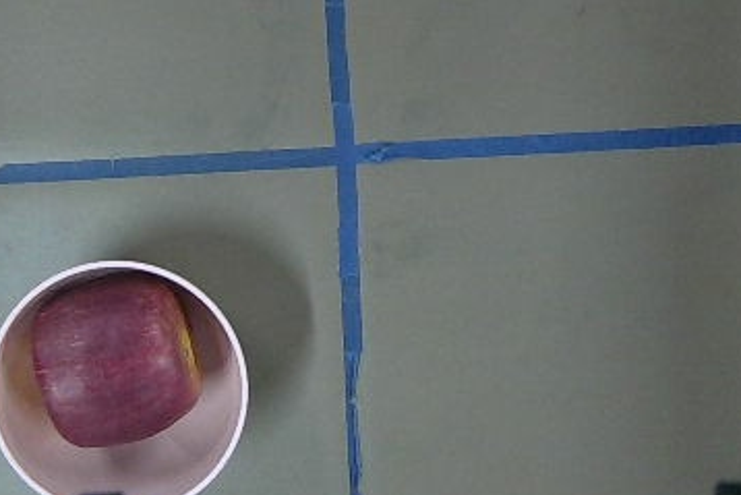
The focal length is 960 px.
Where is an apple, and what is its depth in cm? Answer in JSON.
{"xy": [112, 342], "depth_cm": 44.4}
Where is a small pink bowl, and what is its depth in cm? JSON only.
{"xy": [162, 471], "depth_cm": 46.8}
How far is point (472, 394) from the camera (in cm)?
49.2
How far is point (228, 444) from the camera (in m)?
0.442
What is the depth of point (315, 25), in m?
0.483
